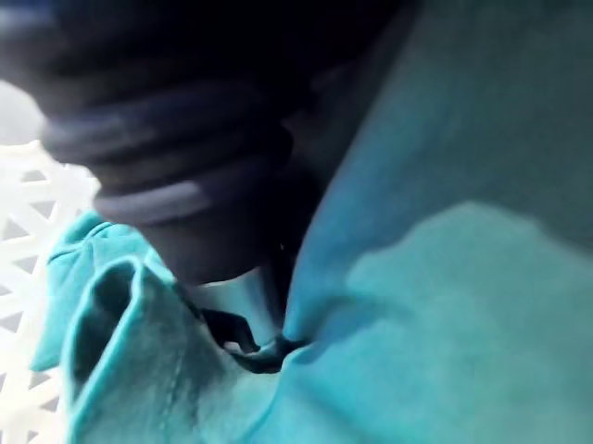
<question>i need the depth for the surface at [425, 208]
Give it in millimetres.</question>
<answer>77 mm</answer>
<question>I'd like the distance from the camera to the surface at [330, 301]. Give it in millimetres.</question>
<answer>80 mm</answer>
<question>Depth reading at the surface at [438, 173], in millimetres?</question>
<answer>74 mm</answer>
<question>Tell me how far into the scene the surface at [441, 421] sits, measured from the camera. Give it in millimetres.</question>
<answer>66 mm</answer>
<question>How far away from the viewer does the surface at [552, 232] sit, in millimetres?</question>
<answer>65 mm</answer>
